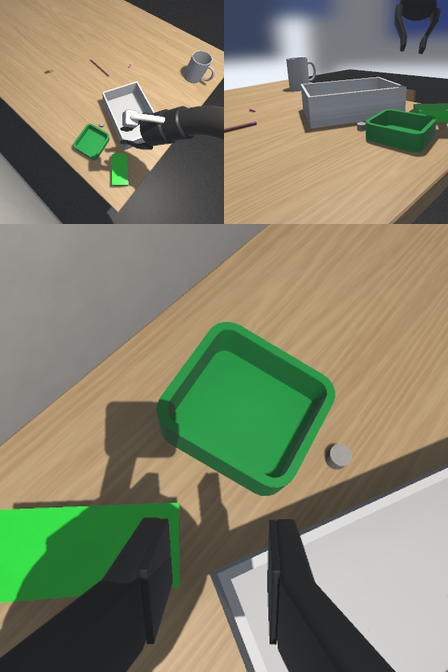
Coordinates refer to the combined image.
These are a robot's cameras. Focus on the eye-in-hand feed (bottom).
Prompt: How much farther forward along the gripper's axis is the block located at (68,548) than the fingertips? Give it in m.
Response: roughly 0.086 metres

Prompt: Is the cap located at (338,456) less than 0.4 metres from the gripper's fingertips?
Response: yes

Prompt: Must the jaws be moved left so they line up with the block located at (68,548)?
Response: yes

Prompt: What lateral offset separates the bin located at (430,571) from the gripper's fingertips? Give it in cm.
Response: 13.8 centimetres right

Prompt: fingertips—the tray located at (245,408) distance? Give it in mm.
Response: roughly 181 millimetres

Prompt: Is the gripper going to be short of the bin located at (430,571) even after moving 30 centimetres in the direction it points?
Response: no

